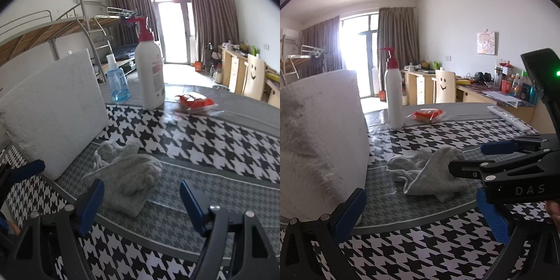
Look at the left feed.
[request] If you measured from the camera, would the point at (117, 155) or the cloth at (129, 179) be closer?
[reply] the cloth at (129, 179)
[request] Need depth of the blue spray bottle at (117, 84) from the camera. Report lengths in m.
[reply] ~0.315 m
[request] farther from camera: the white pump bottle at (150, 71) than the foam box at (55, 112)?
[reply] yes
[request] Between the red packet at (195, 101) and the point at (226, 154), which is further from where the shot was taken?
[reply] the red packet at (195, 101)
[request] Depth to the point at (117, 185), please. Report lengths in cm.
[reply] ~14.4 cm
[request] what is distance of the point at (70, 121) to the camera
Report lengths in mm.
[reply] ~188 mm
